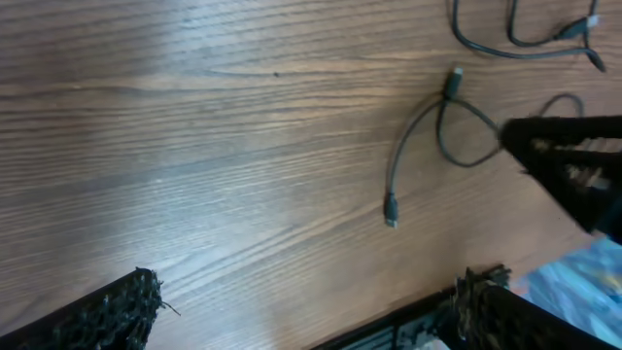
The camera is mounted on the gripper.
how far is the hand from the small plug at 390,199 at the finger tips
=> 293 millimeters
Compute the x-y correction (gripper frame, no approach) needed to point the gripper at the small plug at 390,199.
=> 92 millimeters to the right, 118 millimeters down
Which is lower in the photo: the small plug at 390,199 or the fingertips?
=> the fingertips
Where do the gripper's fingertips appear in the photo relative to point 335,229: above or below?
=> below
